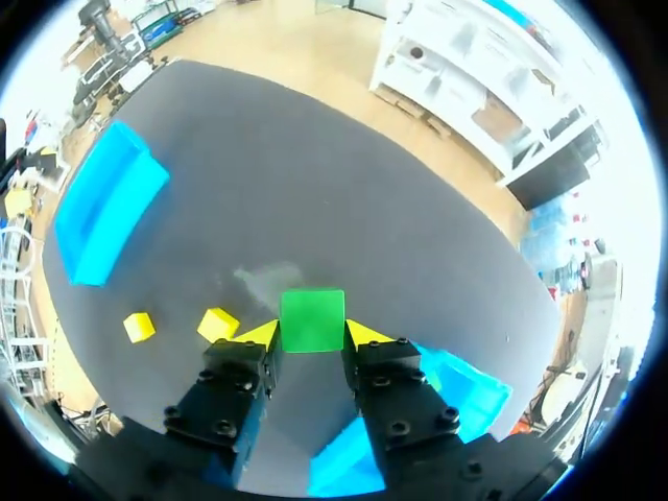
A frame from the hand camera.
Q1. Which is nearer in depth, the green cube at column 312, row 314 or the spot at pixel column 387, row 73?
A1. the green cube at column 312, row 314

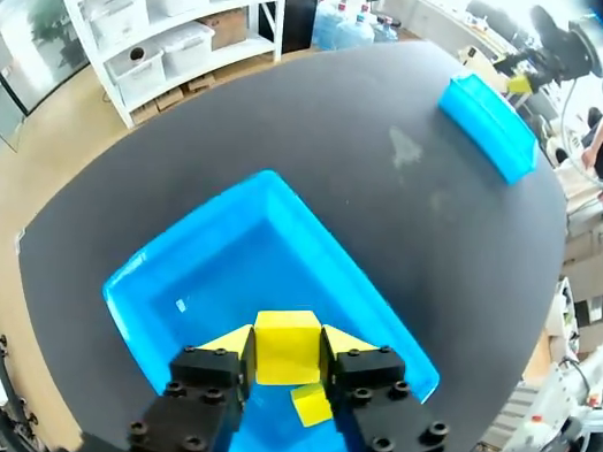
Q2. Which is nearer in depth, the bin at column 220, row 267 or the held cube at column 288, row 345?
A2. the held cube

